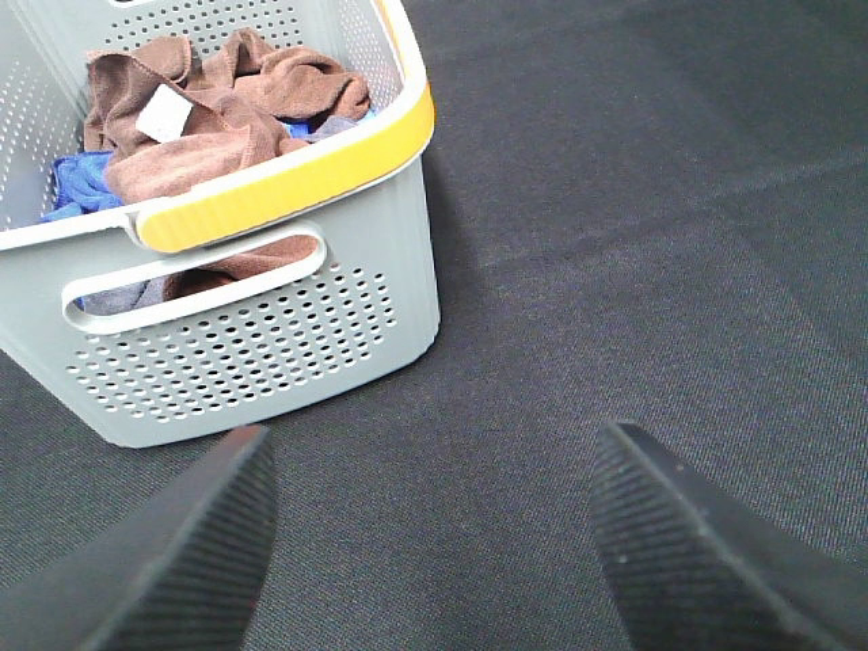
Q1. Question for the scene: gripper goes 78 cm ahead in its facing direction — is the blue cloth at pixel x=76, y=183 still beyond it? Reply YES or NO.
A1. NO

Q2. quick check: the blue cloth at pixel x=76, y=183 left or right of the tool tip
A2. Left

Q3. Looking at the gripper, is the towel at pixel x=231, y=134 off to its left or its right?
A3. Left

